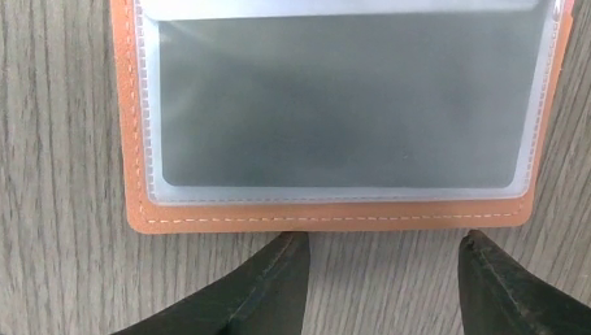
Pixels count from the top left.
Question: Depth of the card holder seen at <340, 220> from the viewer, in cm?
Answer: 14.0 centimeters

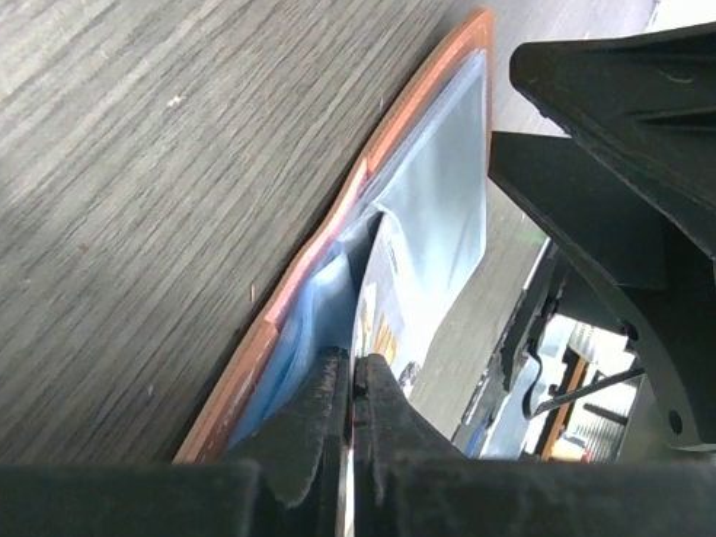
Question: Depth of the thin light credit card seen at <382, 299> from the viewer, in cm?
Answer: 16.2 centimeters

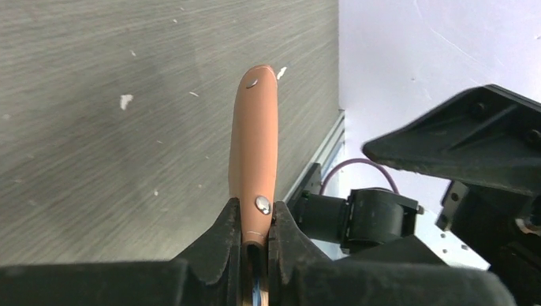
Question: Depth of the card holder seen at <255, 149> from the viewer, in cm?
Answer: 13.2 centimeters

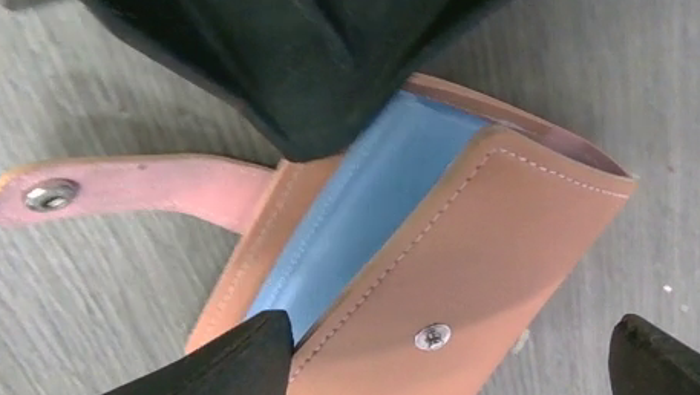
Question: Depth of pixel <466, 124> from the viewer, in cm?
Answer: 14.6 centimeters

